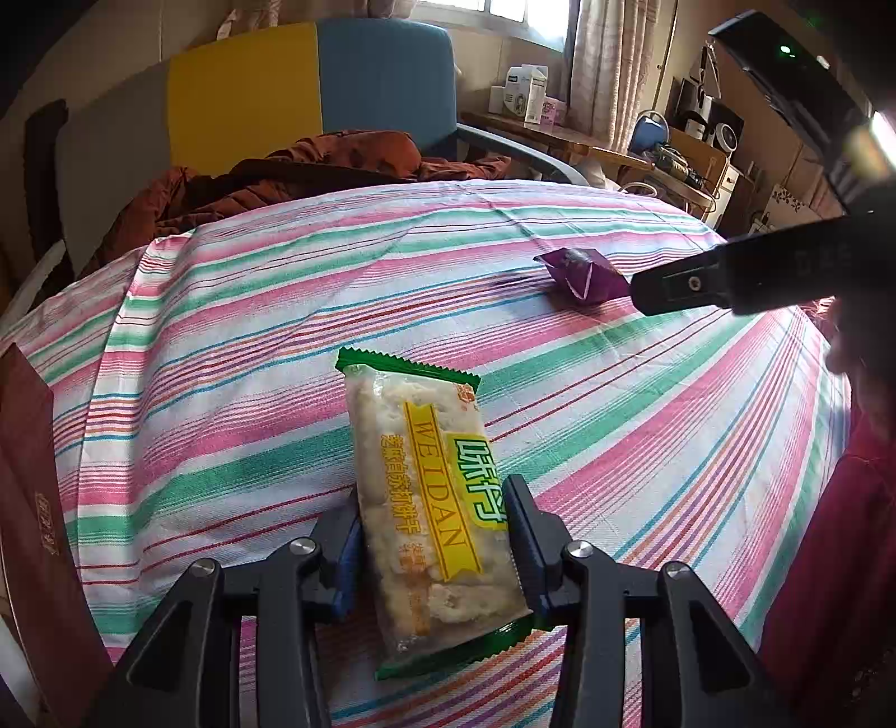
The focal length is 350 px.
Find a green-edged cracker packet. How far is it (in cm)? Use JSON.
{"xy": [404, 414], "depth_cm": 11.2}
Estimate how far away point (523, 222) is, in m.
0.30
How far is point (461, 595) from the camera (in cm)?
8.3
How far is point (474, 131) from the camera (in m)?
0.74
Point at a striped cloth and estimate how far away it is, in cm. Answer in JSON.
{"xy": [223, 335], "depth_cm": 16.6}
